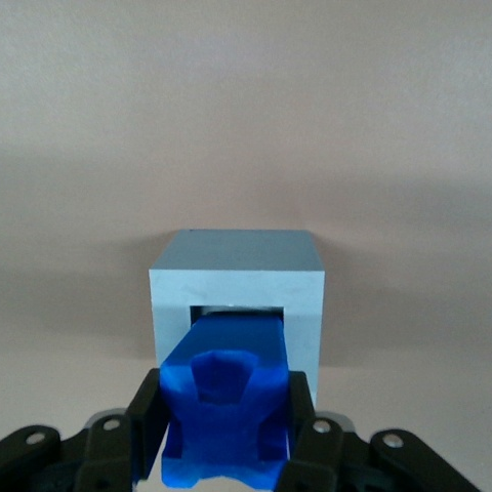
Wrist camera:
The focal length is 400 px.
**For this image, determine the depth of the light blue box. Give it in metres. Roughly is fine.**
Approx. 0.19 m

